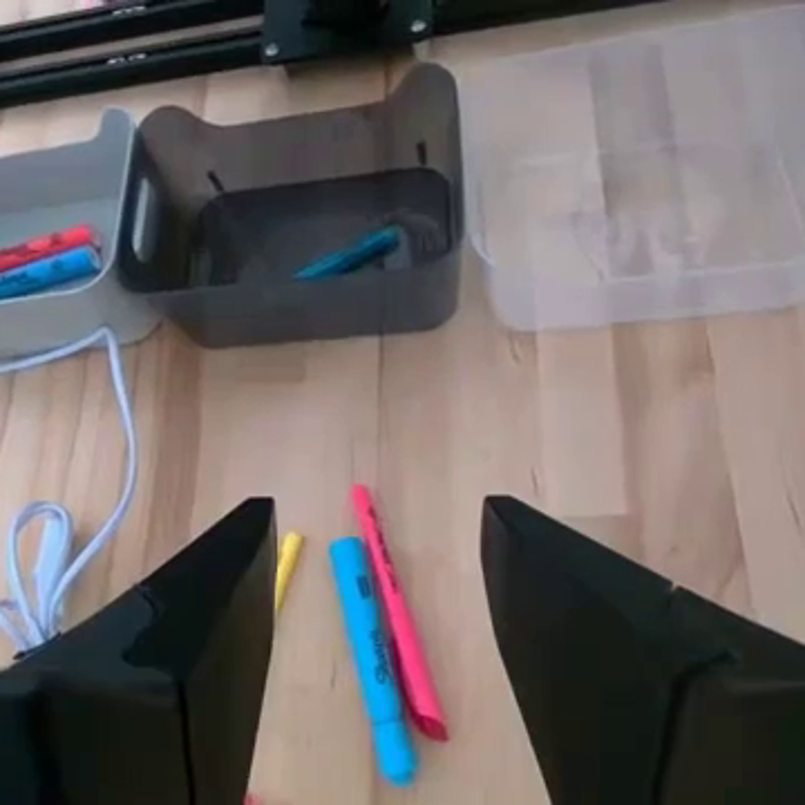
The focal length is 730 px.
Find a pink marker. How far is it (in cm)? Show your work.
Location: (425, 707)
Opposite edges: (356, 485), (433, 738)
Apparent size = √((433 - 356)² + (738 - 485)²) = 264 px
Actual size ≈ 13.4 cm
Depth = focal length · actual size / apparent size = 730 · 13.4 / 264 = 37.1 cm
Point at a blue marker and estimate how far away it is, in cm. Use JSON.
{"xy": [72, 264], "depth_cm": 50.6}
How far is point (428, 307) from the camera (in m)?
0.407
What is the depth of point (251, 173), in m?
0.498
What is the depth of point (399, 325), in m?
0.430
